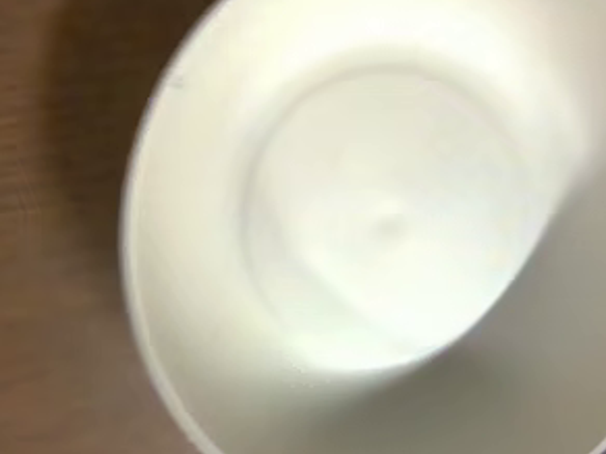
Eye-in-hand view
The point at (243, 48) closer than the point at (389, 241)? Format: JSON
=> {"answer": true}
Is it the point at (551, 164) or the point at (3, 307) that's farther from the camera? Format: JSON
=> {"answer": "point at (551, 164)"}
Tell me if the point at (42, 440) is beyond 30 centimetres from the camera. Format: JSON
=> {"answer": false}
